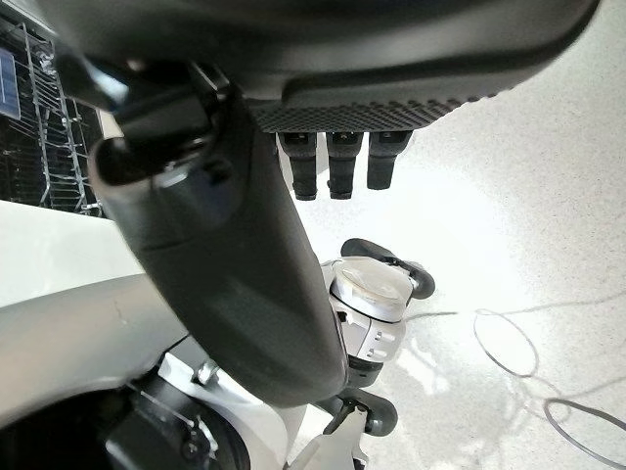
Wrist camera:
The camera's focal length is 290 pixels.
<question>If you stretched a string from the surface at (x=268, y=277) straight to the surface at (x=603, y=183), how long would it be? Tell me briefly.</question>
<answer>About 763 millimetres apart.</answer>
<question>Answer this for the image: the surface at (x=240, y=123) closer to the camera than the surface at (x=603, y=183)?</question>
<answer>yes</answer>
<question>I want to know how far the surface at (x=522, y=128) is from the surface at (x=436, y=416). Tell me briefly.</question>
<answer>Straight line: 623 millimetres.</answer>
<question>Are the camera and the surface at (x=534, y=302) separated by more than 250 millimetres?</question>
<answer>yes</answer>
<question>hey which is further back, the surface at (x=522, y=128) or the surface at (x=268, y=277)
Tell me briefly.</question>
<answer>That's the surface at (x=522, y=128).</answer>
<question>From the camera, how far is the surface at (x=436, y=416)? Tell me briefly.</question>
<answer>It's about 620 millimetres away.</answer>
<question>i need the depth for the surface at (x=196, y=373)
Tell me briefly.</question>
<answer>Estimated at 123 millimetres.</answer>
